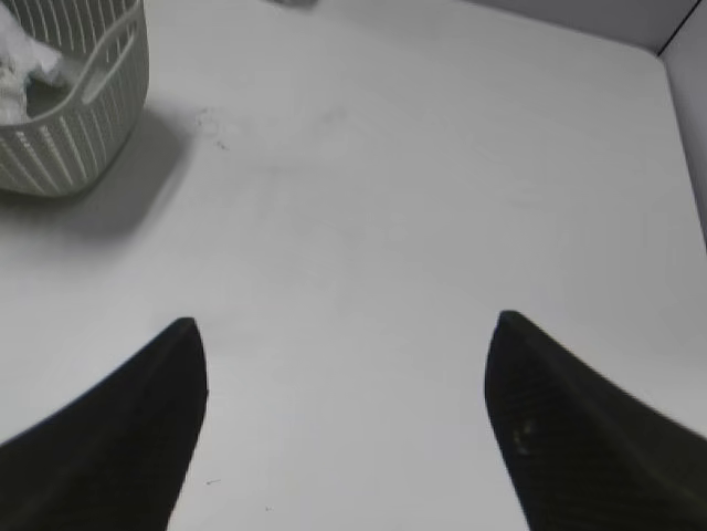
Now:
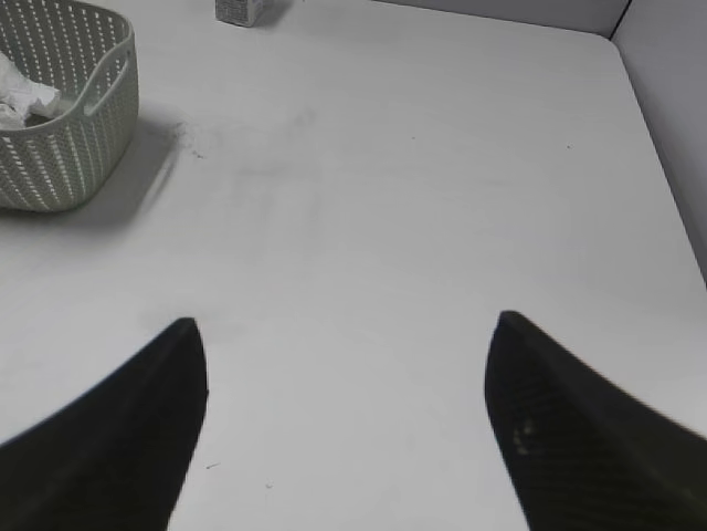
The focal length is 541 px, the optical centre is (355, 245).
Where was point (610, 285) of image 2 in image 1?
[628, 319]
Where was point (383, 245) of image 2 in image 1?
[402, 258]
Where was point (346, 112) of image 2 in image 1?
[373, 116]
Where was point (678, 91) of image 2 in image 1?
out of view
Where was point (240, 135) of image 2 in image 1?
[265, 133]
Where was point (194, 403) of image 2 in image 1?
on the gripper
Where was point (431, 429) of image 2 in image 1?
[437, 454]
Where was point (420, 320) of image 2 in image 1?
[434, 340]
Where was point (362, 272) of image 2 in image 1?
[379, 285]
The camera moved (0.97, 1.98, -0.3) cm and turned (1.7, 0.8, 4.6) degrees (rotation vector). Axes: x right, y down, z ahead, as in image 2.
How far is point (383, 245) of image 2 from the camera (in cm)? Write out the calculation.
In image 1: (402, 258)
Lens distortion: small
With the camera's turn undone = (402, 258) rotated by (-1.7, -0.8, -4.6) degrees = (396, 271)
Disparity in y = 271 - 245 = 26 px
Pixels from centre = 271 - 245 = 26 px
Depth = (focal length · move down - pixels from centre · move ahead) / disparity = (541 · 1.98 - 26 · (-0.3)) / 26 = (1071.18 - (-7.8)) / 26 = 1078.98 / 26 = 41.5 cm
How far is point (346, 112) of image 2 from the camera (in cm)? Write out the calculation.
In image 1: (373, 116)
Lens distortion: small
With the camera's turn undone = (373, 116) rotated by (-1.7, -0.8, -4.6) degrees = (356, 132)
Disparity in y = 132 - 112 = 20 px
Pixels from centre = 132 - 245 = -113 px
Depth = (focal length · move down - pixels from centre · move ahead) / disparity = (541 · 1.98 - (-113) · (-0.3)) / 20 = (1071.18 - 33.9) / 20 = 1037.28 / 20 = 51.9 cm
